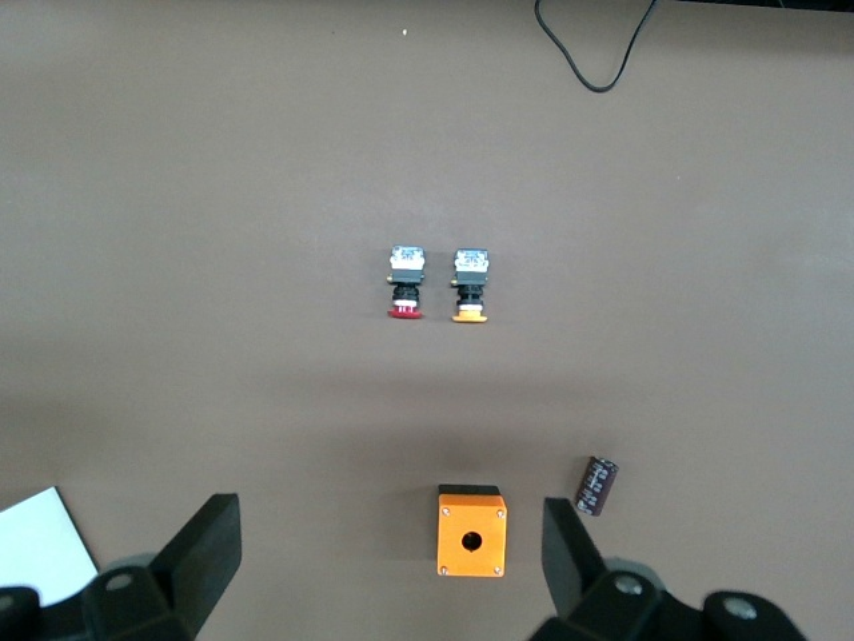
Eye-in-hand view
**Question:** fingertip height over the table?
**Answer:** ~43.8 centimetres

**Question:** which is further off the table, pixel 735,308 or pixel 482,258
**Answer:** pixel 482,258

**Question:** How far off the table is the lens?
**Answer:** ~59.8 centimetres

